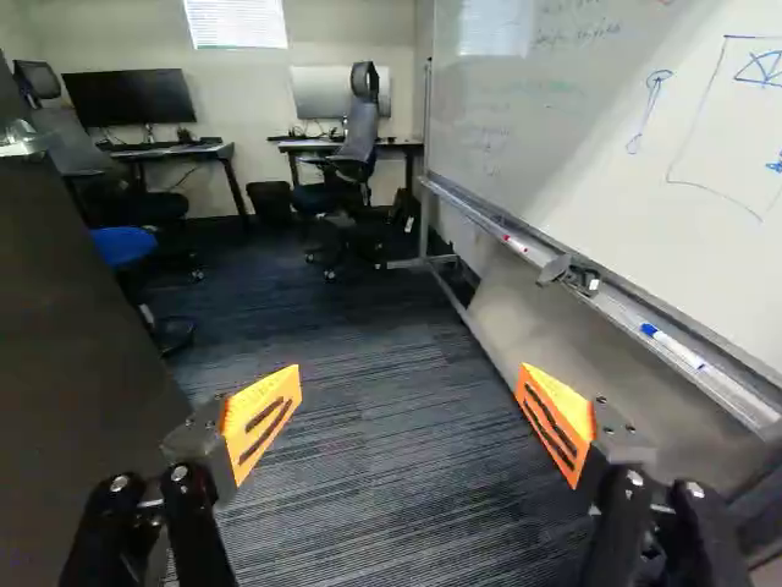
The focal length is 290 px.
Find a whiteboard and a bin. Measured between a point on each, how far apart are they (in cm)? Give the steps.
Whiteboard: at (585, 147), depth ≈ 70.6 cm
Bin: at (271, 198), depth ≈ 278.0 cm
Gap in the image plane ≈ 180.5 cm
Depth gap = 278.0 - 70.6 = 207.4 cm
Total distance = √(gap in the image plane² + depth gap²) = √(180.5² + 207.4²) = 274.9 cm
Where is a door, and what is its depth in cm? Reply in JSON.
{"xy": [73, 330], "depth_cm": 65.5}
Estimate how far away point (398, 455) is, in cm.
106.8
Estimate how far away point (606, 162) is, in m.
0.659
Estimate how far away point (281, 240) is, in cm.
266.6
